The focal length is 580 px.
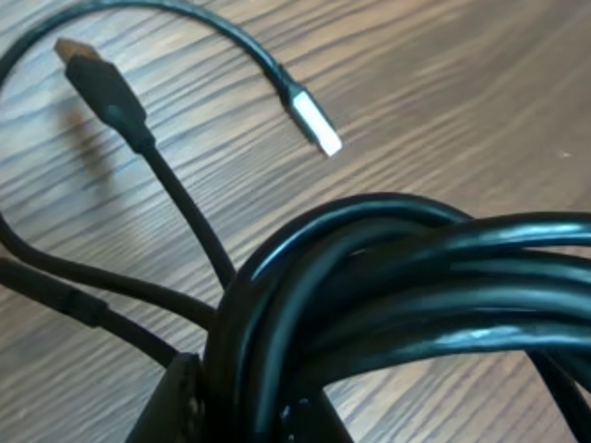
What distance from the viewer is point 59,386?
209mm

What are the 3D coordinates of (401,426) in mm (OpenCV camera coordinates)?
(46, 89, 262)

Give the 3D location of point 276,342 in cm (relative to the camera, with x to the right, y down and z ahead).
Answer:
(-0.3, 1.7, 8.3)

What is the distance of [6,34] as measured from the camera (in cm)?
20.0

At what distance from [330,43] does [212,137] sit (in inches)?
2.67

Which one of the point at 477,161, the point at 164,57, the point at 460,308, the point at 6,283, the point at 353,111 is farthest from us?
the point at 477,161

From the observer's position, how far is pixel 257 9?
0.236m

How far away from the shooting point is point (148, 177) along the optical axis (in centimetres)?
22.0

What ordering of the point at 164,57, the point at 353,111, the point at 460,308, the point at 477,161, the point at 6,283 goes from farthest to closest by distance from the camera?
the point at 477,161 > the point at 353,111 > the point at 164,57 > the point at 6,283 > the point at 460,308

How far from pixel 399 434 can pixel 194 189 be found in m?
0.140

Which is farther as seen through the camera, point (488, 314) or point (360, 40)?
point (360, 40)

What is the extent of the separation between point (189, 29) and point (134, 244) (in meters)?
0.088

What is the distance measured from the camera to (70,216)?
0.686ft

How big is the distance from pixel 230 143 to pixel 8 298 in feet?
0.333

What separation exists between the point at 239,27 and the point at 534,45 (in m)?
0.153

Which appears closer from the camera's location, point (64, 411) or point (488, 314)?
point (488, 314)

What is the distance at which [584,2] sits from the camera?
0.992 feet

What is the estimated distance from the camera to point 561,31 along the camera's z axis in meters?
0.296

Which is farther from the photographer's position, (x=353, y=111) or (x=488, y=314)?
(x=353, y=111)

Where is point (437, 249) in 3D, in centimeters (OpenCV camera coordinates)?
(2.1, 0.4, 8.9)

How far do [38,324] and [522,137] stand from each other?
0.232 metres

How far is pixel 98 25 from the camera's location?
21.2 cm

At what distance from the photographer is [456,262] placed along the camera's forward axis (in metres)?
0.089
